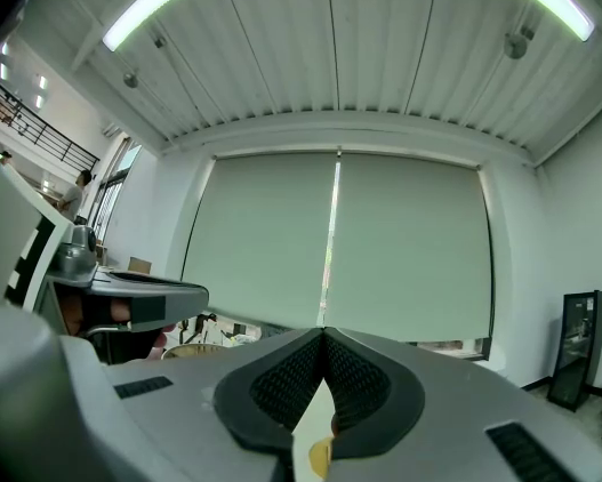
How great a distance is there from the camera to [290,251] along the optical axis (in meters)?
1.661

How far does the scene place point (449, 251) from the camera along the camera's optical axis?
1303 mm

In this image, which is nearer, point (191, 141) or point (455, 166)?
point (455, 166)

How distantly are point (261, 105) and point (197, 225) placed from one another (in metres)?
1.652

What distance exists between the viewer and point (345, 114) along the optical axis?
160.6 cm

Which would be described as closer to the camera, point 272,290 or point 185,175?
point 272,290

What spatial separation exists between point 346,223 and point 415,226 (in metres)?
0.679

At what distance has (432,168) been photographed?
153.0 centimetres

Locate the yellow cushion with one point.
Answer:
[319,457]

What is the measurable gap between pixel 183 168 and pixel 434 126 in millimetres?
3237

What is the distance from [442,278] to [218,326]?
2189mm

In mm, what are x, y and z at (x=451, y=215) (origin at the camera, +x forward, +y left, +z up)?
(1371, -1535, 277)

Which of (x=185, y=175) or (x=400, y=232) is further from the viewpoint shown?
(x=185, y=175)

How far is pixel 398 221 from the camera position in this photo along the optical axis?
58.68 inches

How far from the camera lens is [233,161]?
2.179 m

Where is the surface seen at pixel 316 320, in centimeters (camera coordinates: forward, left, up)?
(144.3, -13.3, -70.9)

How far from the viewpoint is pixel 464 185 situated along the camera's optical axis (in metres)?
1.397

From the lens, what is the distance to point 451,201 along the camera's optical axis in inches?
55.13
